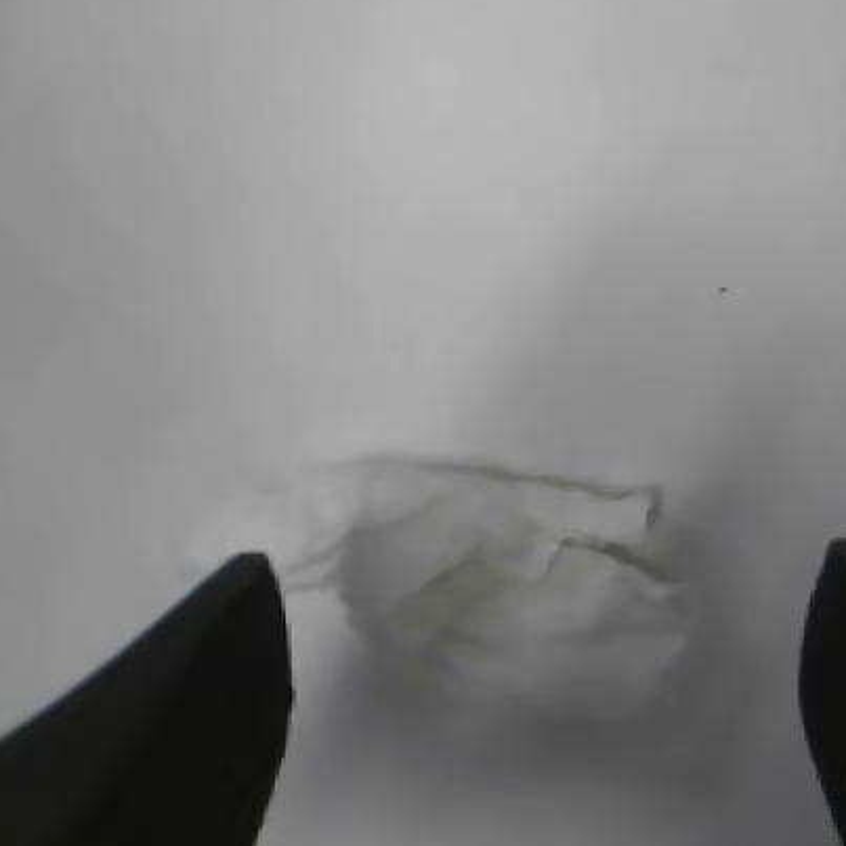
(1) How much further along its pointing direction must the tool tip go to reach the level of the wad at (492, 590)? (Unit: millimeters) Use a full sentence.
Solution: Projected onto the approach axis, the distance from the fingertips to the wad at (492, 590) comes to 29 millimeters.
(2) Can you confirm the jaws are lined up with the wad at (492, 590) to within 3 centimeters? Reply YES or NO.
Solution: YES
